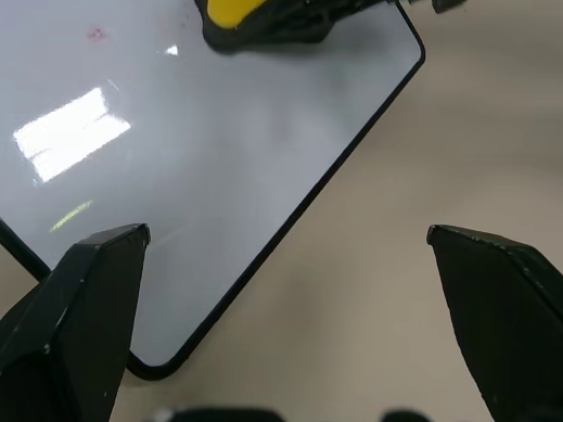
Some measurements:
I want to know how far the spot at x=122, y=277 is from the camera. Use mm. ~83 mm
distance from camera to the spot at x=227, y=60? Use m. ~0.188 m
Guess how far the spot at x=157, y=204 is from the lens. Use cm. ~15.7 cm
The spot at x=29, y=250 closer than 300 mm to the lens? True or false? true
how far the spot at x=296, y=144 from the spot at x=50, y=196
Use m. ~0.110 m
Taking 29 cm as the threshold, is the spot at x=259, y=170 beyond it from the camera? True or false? false
